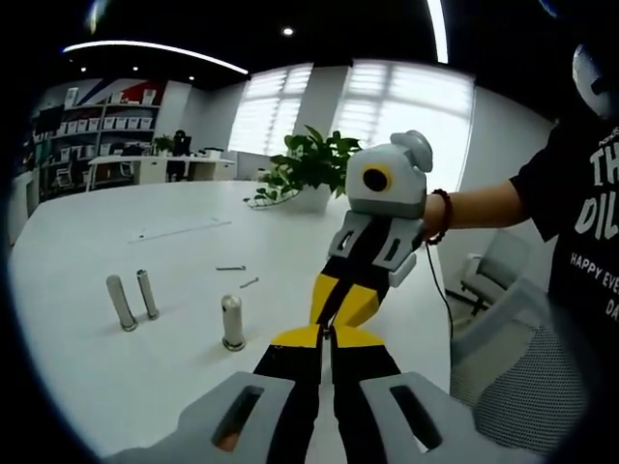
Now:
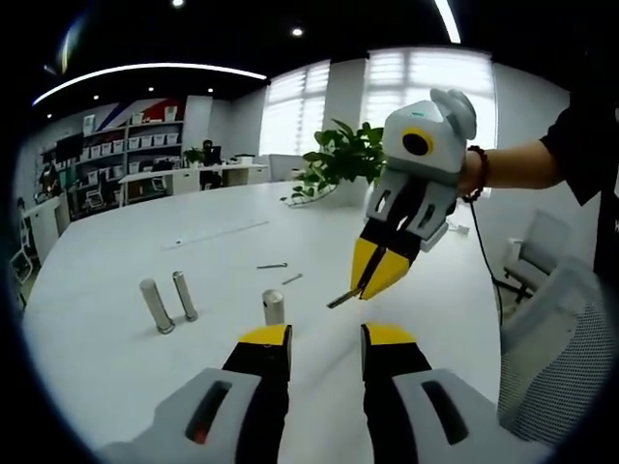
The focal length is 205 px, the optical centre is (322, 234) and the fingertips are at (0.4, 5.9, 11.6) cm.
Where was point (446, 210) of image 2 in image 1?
[411, 242]
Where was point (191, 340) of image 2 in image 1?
[153, 339]
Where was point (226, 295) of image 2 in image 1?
[187, 295]
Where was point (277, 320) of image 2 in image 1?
[235, 325]
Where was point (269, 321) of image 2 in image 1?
[226, 326]
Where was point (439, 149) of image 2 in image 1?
[398, 183]
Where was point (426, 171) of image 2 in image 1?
[387, 208]
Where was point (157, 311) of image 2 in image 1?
[121, 308]
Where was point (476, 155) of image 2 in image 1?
[439, 198]
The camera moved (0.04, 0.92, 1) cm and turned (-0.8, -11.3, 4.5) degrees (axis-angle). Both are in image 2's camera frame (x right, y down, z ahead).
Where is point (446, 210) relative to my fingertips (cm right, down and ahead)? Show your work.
Match in image 1: (411, 242)
Lens distortion: too large to triangulate
Depth by eye ≈ 15.1 cm
Right of the camera ≈ 10.6 cm
Down from the camera ≈ -2.1 cm
Offset = (right, down, depth) - fingertips = (10.6, -2.1, 15.1) - (0.4, 5.9, 11.6) = (10.2, -8.0, 3.5) cm
If I closed now, would that point be between the fingertips? no
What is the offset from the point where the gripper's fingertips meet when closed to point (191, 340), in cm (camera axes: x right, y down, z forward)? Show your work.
Match in image 1: (153, 339)
Lens distortion: too large to triangulate
Depth by eye ≈ 16.6 cm
Right of the camera ≈ -14.2 cm
Down from the camera ≈ 11.4 cm
Offset = (right, down, depth) - fingertips = (-14.2, 11.4, 16.6) - (0.4, 5.9, 11.6) = (-14.6, 5.5, 5.0) cm
If I closed now, would that point be between the fingertips? no
